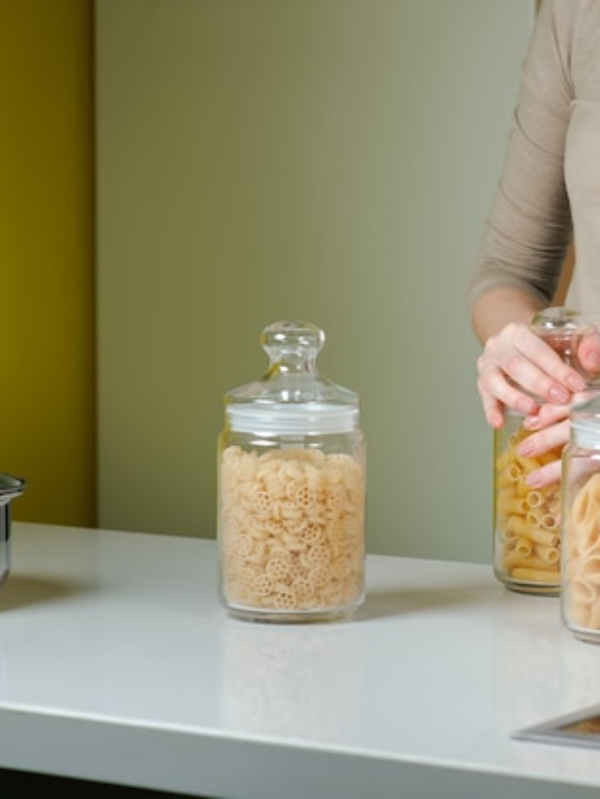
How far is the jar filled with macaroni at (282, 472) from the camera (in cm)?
219.8
